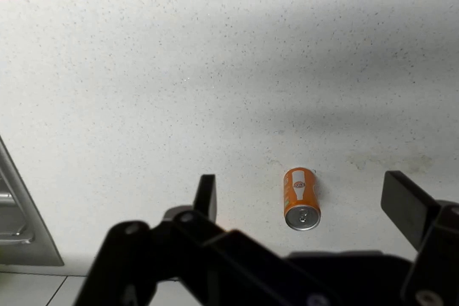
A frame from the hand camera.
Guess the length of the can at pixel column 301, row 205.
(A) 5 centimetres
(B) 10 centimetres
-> (B) 10 centimetres
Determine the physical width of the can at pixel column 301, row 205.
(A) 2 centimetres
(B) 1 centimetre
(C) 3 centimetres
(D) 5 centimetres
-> (D) 5 centimetres
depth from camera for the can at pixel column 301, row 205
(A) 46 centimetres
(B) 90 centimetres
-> (A) 46 centimetres
